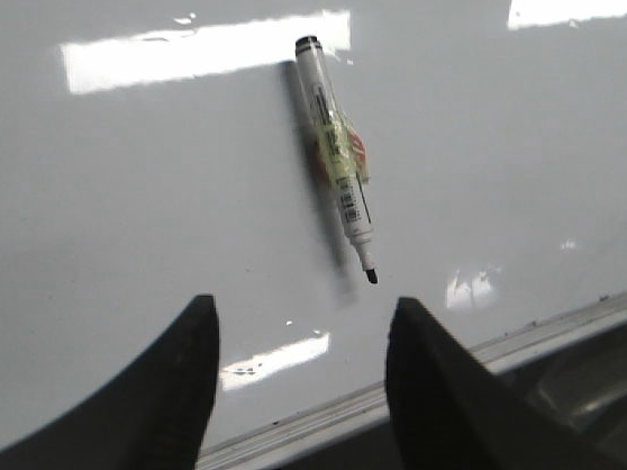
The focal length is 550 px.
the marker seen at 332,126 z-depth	29.2 cm.
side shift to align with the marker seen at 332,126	Right: 1.5 cm.
